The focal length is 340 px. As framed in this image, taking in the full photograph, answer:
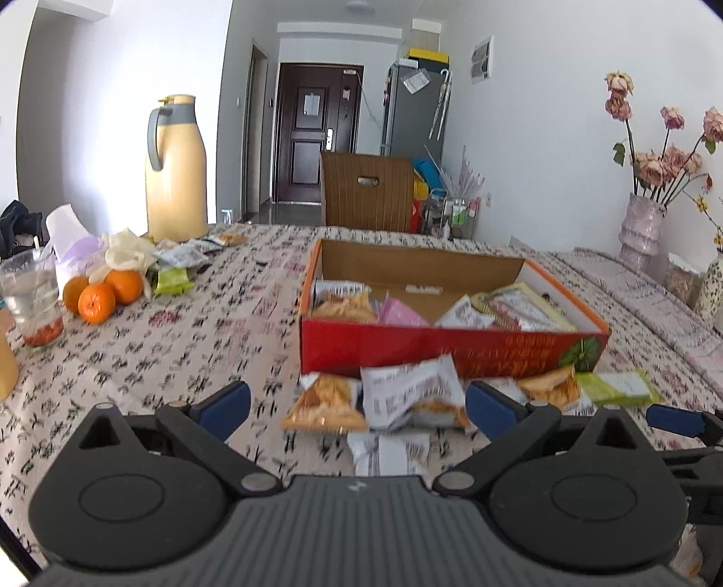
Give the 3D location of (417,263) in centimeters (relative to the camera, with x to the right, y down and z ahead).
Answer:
(8.5, -5.5, 48.7)

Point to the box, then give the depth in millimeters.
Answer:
[448,350], 283 millimeters

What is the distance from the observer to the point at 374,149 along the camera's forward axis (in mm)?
4467

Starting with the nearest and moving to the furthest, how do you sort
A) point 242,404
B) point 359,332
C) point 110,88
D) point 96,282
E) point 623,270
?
point 242,404, point 359,332, point 96,282, point 623,270, point 110,88

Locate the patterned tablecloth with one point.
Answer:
[190,343]

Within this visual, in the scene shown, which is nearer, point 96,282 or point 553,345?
point 553,345

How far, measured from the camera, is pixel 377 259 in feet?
1.584

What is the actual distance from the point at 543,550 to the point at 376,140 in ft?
16.258

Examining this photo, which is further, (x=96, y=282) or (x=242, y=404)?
(x=96, y=282)

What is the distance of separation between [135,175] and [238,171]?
3.587 feet

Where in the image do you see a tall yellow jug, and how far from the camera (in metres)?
(175,170), 0.558 metres

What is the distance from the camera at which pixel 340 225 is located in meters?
1.283

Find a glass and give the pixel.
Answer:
(30,300)

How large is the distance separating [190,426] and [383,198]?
1316mm

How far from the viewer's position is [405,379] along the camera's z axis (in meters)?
0.264

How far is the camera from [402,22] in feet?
10.264

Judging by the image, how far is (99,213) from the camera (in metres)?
2.464

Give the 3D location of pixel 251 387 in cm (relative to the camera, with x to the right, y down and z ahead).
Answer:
(-9.6, 7.7, 28.5)

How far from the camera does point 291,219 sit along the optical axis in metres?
3.752

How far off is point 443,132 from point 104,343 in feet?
10.591

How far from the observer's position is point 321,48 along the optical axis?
3.732m
